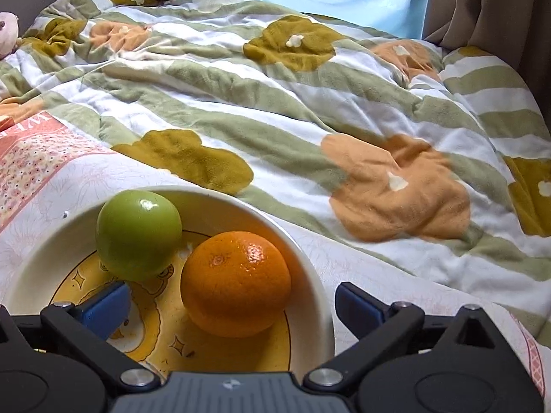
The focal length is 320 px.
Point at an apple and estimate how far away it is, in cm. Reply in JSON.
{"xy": [138, 224], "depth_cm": 17.6}
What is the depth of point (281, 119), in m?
0.56
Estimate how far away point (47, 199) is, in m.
0.27
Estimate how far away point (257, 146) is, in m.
0.54
